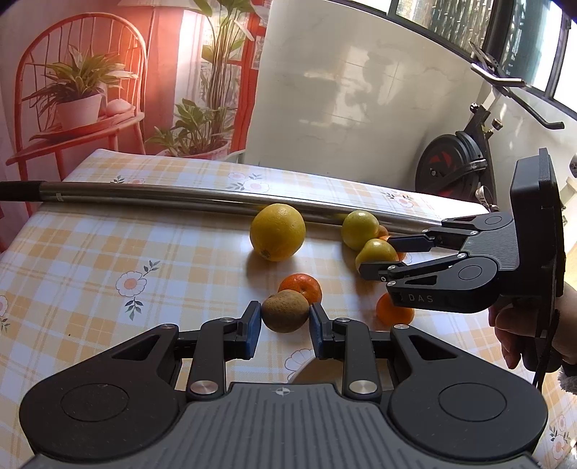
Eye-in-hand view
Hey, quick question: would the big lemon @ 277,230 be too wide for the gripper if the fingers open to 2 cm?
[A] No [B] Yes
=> [B]
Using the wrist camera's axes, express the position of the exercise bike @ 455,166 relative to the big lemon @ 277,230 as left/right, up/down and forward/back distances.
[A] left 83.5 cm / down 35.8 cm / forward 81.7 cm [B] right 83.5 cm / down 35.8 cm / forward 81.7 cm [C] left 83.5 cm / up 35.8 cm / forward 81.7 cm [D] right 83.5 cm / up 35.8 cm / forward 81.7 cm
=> [D]
